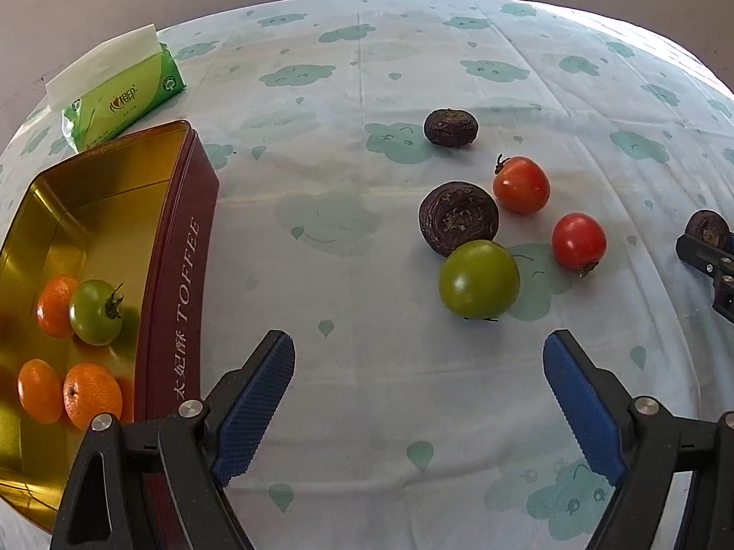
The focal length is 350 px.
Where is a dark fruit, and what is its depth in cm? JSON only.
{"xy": [458, 212], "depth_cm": 17.4}
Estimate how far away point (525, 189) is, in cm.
19.1
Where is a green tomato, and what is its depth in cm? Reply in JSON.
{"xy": [478, 279], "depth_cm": 14.6}
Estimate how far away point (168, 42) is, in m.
0.365
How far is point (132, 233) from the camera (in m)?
0.182
